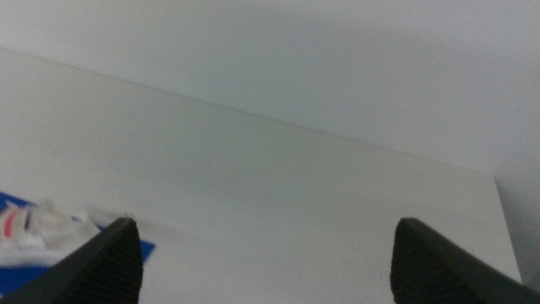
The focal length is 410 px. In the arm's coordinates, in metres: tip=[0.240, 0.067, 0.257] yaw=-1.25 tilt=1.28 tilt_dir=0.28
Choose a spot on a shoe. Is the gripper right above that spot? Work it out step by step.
Shoe: pixel (31, 232)
Going straight down, the gripper lands: below the picture
Error right in the picture ≈ -0.170 m
Error up in the picture ≈ 0.171 m
Picture right, in the arm's axes = (cos(yaw), sin(yaw)) = (cos(-1.25), sin(-1.25)) = (0.315, -0.949)
Picture up, in the arm's axes = (-sin(yaw), cos(yaw)) = (0.949, 0.315)
Move = error right × picture right + error up × picture up = -0.170 × (0.315, -0.949) + 0.171 × (0.949, 0.315) = (0.109, 0.215) m
Goal = tip + move = (0.240, 0.067) + (0.109, 0.215) = (0.349, 0.282) m
Distance to move = √(0.109² + 0.215²) = 0.241 m
Lined up (within 0.02 m)? 0.241 ≥ 0.02, so no
